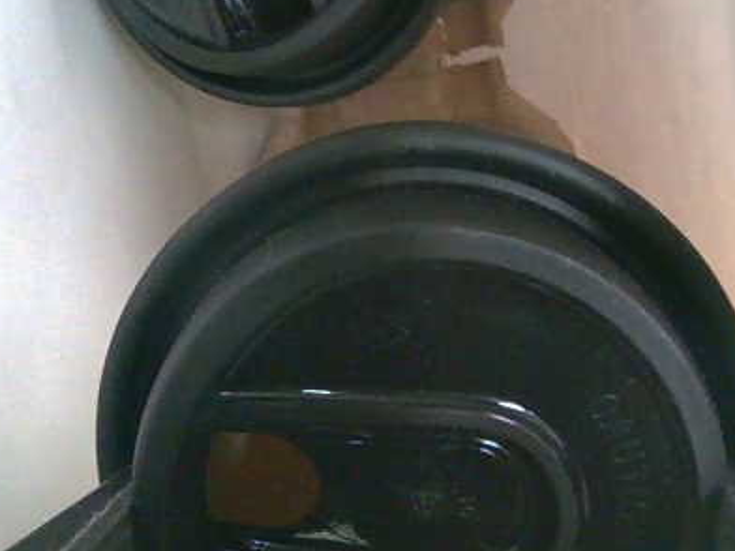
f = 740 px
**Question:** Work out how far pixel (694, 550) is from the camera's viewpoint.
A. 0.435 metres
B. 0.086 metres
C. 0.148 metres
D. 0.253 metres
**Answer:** B

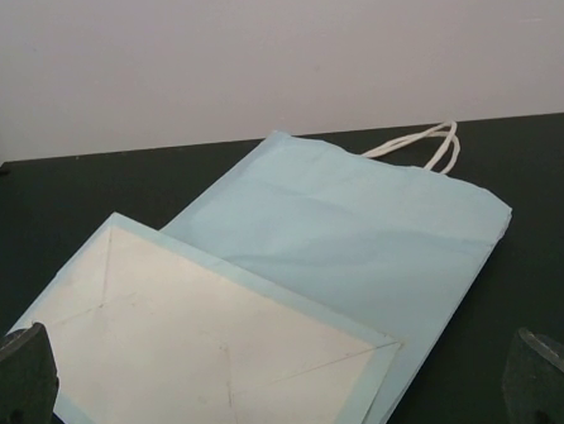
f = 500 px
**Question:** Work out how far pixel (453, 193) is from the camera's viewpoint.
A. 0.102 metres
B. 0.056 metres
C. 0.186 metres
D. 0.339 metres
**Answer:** D

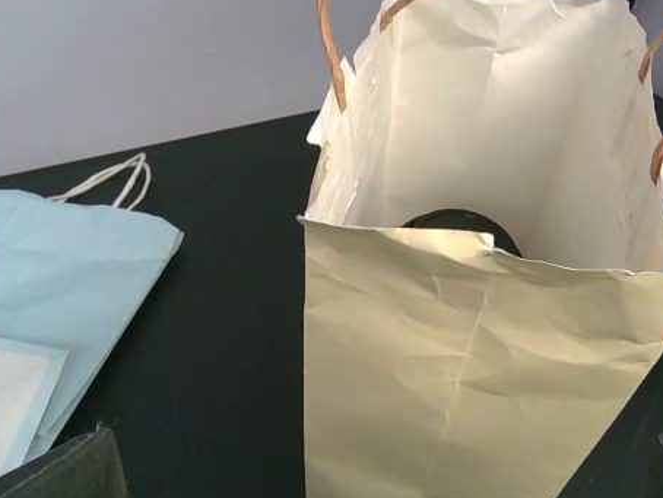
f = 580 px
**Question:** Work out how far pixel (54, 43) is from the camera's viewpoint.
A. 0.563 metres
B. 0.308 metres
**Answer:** A

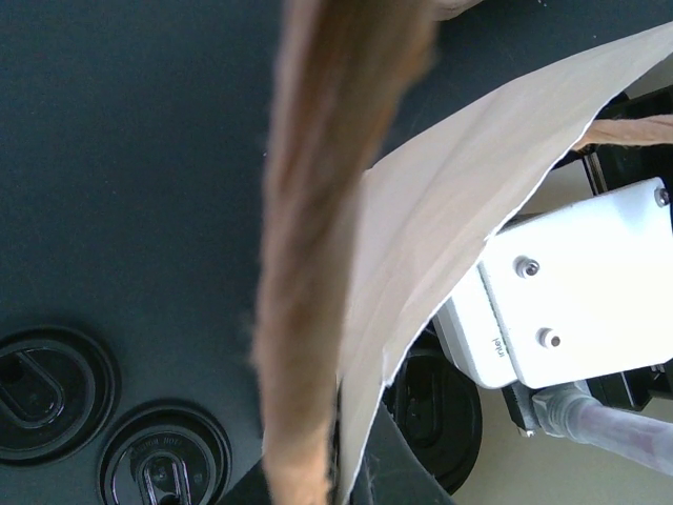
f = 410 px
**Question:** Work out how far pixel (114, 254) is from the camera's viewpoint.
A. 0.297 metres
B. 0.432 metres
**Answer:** A

